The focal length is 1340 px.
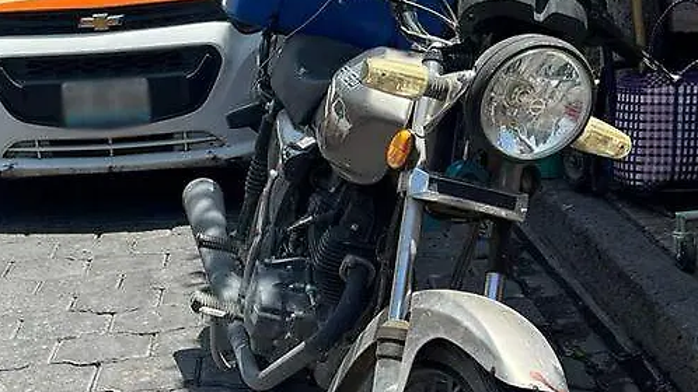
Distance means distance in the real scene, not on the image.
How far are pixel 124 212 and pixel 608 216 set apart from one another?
2.13 m

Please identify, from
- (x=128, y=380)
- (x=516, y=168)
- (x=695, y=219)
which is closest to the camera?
(x=516, y=168)

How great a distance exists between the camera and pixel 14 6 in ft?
18.6

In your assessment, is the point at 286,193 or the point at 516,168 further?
the point at 286,193

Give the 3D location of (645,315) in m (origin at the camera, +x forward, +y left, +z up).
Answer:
(4.41, -0.93, -0.38)

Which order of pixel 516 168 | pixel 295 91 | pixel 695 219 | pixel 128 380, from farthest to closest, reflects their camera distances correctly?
pixel 695 219
pixel 128 380
pixel 295 91
pixel 516 168

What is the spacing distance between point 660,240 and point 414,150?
8.08 ft

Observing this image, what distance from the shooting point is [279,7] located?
3683 millimetres

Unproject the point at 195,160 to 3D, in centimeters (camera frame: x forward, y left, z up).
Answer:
(572, 66, 15)

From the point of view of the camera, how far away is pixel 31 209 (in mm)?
6126

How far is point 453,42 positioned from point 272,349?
1023 millimetres

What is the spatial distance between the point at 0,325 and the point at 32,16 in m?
1.60

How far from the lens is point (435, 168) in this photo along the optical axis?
265 cm

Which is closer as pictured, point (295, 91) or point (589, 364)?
point (295, 91)

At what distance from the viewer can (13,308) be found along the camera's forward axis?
481 cm

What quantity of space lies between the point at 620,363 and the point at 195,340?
136cm

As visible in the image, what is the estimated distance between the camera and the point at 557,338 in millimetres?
4565

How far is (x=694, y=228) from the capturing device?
16.7 ft

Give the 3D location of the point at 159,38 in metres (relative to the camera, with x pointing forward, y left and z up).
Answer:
(5.62, 0.80, 0.67)

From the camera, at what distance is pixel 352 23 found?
3.55 meters

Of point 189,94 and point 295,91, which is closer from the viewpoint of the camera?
point 295,91

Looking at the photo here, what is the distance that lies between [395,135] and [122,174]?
3426mm

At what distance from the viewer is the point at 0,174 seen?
5.71 m
